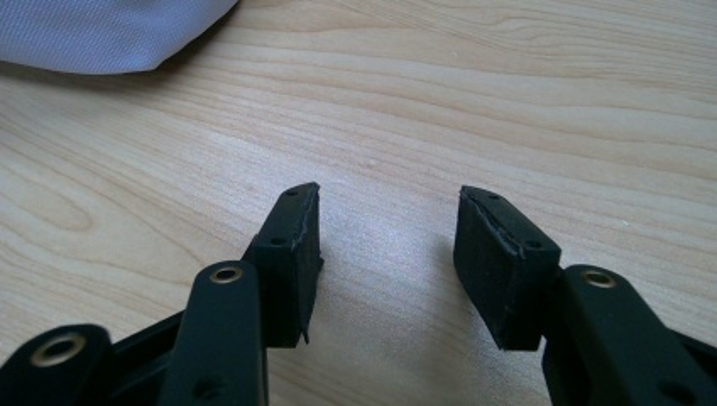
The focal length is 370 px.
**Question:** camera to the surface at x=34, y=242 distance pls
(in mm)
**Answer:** approximately 111mm

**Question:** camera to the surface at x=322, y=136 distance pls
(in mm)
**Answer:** approximately 133mm

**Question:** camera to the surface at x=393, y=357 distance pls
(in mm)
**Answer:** approximately 96mm

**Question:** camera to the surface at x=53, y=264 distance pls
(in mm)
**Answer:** approximately 107mm

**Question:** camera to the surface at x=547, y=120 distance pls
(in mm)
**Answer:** approximately 138mm

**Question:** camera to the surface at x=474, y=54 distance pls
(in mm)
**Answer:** approximately 156mm

